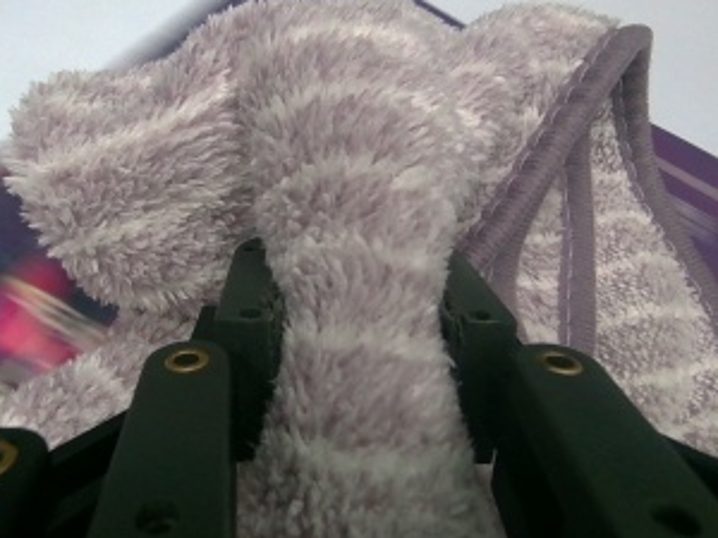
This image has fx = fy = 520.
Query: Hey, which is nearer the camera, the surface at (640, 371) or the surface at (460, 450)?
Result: The surface at (460, 450).
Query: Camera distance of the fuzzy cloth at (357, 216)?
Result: 7.0 cm.
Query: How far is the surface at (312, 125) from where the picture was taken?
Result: 7.3 cm.
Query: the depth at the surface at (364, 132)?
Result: 7.2 cm.
